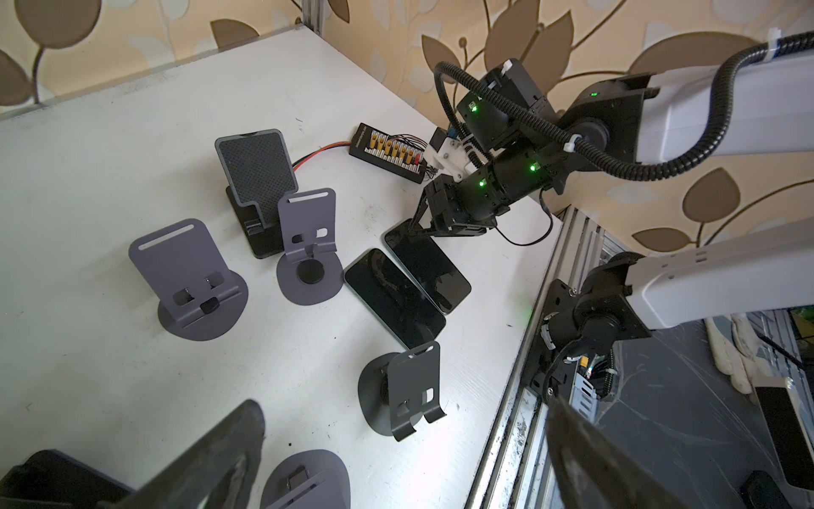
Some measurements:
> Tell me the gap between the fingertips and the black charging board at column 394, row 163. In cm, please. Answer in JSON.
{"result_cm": 44.8}
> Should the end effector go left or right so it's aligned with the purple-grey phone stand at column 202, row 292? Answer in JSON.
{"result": "left"}
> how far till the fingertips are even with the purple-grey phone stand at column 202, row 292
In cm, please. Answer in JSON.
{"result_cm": 16.8}
